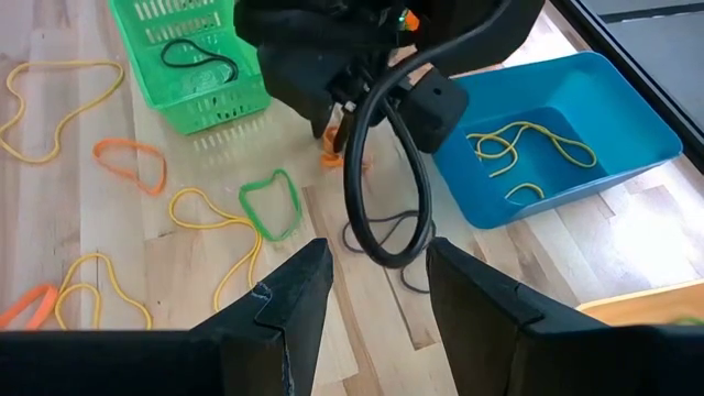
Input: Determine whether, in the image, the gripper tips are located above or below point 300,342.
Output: above
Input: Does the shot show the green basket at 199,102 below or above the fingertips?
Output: above
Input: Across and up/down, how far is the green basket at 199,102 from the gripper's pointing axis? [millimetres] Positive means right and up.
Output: (-135, 23)
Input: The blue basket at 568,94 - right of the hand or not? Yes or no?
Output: yes
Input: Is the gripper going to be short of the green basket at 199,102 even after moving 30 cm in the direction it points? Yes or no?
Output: no
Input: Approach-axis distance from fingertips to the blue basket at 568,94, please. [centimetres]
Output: 29.1
